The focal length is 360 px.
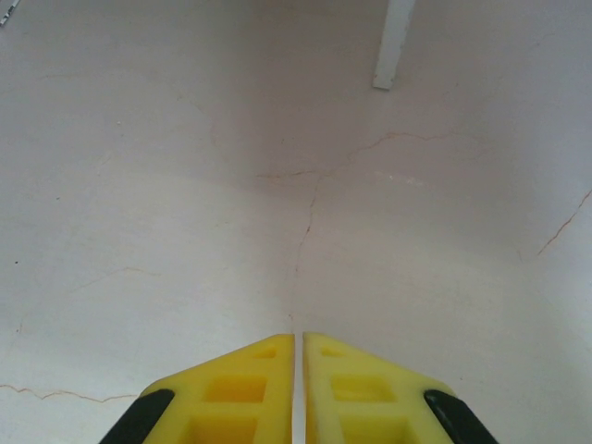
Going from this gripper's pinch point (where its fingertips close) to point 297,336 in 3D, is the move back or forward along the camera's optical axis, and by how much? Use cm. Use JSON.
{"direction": "forward", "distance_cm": 9.1}

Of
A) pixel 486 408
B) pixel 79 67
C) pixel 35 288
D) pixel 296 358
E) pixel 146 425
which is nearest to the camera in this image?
pixel 146 425

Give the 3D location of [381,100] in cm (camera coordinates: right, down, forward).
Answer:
(5.4, -7.5, 22.4)

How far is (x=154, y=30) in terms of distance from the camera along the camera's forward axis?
0.832ft

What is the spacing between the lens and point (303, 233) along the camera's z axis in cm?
20.2

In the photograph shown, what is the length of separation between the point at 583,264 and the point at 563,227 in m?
0.021

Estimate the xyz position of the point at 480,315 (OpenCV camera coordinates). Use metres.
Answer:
(0.094, 0.047, 0.182)

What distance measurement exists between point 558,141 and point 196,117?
21.7 centimetres

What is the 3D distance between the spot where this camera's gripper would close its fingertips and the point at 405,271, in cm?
11.4

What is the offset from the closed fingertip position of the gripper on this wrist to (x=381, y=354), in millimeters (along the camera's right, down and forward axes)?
(42, 32, 86)

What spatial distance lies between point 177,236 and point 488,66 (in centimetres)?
21.8

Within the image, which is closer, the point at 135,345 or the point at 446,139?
the point at 135,345

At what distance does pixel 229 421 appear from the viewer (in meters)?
0.058

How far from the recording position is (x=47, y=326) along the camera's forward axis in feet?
0.640

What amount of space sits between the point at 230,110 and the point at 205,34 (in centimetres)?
6.6

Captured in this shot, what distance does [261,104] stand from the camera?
0.229 metres

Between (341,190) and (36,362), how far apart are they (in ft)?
0.617

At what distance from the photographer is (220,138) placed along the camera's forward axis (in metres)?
0.224

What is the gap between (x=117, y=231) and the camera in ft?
0.686

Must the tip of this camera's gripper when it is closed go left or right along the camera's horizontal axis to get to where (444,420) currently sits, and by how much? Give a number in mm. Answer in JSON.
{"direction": "right", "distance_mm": 22}

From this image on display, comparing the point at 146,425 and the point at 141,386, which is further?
the point at 141,386

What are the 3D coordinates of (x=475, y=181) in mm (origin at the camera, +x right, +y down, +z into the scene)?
(103, -23, 204)

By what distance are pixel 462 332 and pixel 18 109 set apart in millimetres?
305

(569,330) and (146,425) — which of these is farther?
(569,330)

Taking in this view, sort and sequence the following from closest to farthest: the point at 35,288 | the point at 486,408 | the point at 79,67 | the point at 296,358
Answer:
the point at 296,358 < the point at 486,408 < the point at 35,288 < the point at 79,67

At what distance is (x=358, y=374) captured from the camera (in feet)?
0.230

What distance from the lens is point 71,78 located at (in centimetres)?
24.6
